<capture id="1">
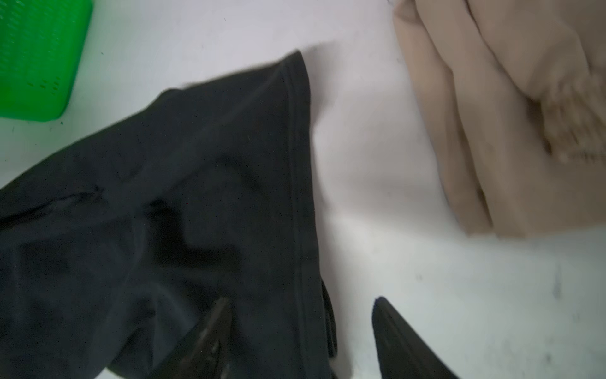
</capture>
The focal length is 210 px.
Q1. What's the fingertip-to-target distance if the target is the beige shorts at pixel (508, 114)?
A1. Approximately 17.2 centimeters.

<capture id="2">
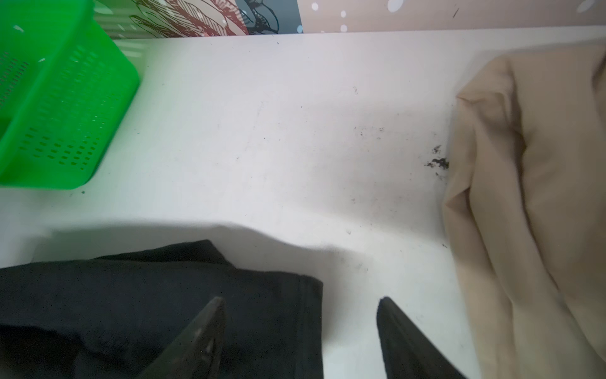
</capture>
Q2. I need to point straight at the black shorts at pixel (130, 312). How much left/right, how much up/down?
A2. Move the gripper 14.2 centimeters left and 8.2 centimeters down.

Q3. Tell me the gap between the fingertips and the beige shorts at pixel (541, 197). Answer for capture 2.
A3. Around 17.6 centimeters, I'd say.

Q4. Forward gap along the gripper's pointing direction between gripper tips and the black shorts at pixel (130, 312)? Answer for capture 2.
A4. 5.5 centimeters from the fingertips.

